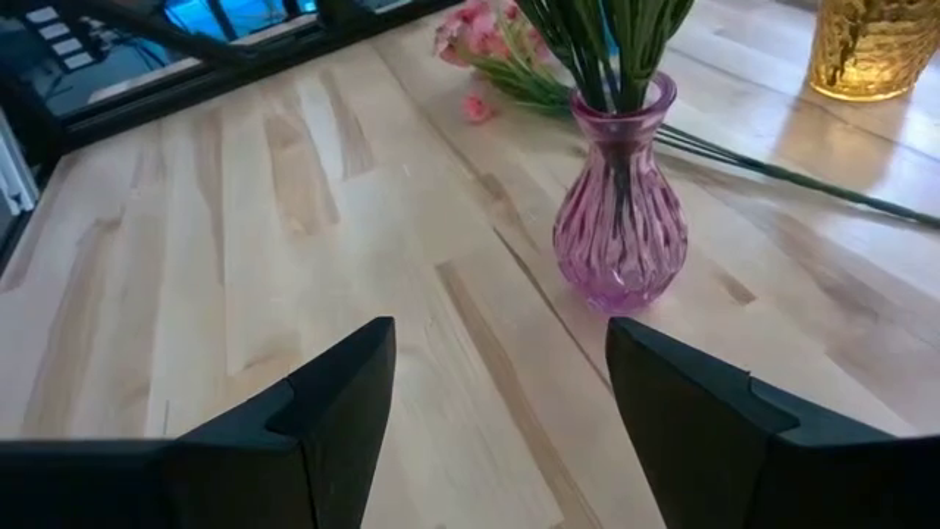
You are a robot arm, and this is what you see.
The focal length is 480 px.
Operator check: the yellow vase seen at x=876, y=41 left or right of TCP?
Right
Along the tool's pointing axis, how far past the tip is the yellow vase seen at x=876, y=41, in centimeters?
Roughly 21.7 cm
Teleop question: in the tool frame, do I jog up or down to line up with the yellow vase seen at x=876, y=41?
Up
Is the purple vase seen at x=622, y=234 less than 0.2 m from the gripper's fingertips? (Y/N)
Y
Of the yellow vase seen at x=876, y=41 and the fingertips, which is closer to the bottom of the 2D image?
The fingertips
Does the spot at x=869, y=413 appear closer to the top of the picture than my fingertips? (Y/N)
N
